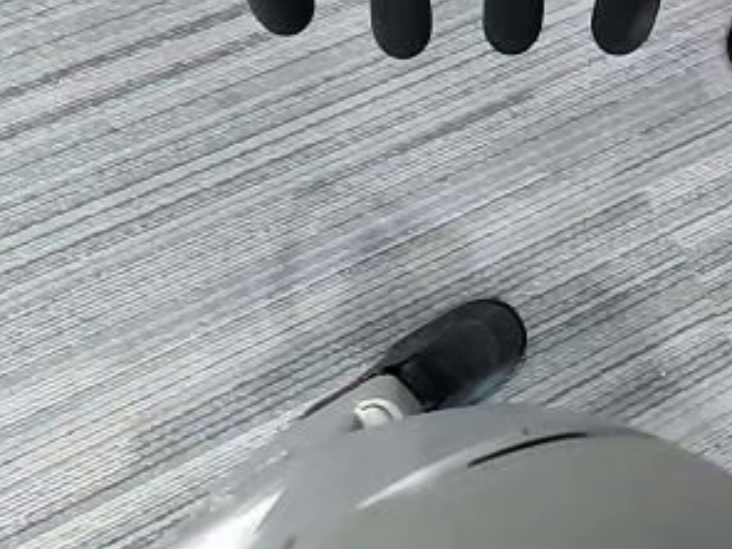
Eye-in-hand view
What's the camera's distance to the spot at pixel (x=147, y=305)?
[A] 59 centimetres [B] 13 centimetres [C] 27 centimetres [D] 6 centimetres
[A]
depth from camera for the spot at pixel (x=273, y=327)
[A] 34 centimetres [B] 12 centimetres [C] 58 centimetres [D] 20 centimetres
[C]
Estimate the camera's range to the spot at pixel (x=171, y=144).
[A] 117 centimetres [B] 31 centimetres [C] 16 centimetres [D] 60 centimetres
[D]
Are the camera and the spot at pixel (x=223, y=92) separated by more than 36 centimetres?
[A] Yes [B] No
[A]
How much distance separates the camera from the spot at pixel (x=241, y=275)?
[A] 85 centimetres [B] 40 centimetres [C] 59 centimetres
[C]
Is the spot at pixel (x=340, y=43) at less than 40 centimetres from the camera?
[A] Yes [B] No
[B]
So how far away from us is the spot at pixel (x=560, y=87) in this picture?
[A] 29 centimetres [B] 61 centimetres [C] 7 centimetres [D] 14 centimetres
[B]
